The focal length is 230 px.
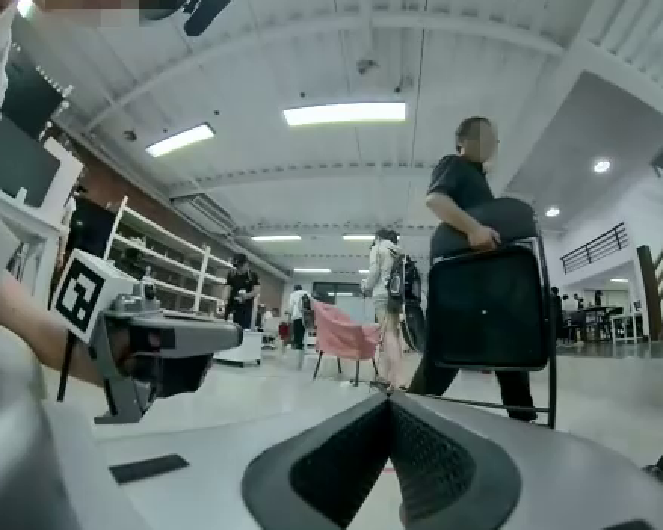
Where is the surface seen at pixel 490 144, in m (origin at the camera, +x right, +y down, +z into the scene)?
(0.757, -0.636, 0.890)

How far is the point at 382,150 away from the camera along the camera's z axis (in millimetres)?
2917

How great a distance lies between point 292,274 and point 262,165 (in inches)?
106.77

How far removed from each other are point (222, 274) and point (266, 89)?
4193 millimetres

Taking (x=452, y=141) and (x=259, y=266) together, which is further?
(x=259, y=266)

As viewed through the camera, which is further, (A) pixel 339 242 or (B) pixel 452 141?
(A) pixel 339 242

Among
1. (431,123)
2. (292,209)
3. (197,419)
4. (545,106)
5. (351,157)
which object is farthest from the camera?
(292,209)

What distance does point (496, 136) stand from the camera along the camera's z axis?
897mm

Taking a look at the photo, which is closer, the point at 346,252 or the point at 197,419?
the point at 197,419

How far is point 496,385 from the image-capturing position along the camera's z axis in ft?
5.45

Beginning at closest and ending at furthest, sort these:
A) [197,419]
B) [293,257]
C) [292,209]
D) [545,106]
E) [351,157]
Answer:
[197,419] < [545,106] < [351,157] < [292,209] < [293,257]

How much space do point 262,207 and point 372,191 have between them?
235.5 cm

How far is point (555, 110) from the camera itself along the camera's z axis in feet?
4.38

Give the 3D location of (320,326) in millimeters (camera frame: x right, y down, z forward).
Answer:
(-125, 654, 2396)

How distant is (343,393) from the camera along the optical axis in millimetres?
1726

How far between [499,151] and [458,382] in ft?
10.06

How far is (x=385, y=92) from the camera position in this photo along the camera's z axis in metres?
2.09

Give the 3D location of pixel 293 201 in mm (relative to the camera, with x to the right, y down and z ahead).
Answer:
(-753, -1228, 4474)

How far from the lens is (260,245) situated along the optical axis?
570.3 cm

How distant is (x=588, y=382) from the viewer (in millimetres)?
861

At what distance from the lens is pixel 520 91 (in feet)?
5.00

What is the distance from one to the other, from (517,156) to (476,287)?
2.65 m

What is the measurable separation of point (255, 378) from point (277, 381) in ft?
0.76
